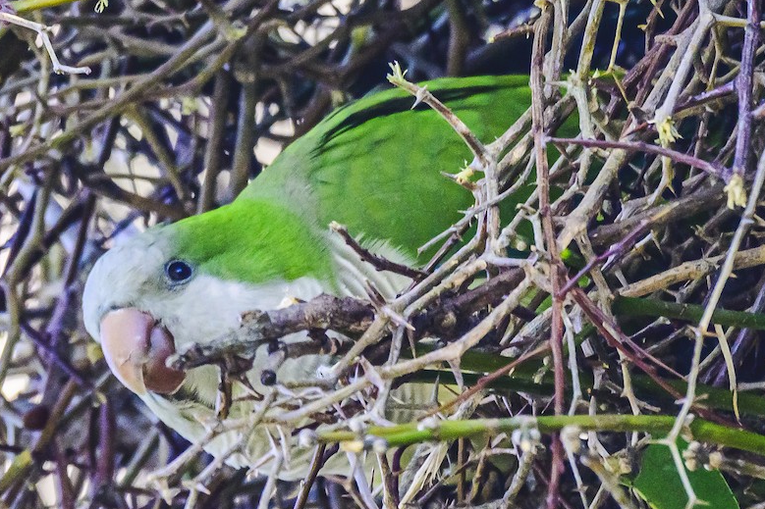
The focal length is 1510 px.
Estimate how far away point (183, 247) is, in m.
0.48
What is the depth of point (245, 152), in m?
0.52
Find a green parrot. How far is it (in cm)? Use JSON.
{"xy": [287, 256], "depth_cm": 48.7}
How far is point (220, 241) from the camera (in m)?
0.48
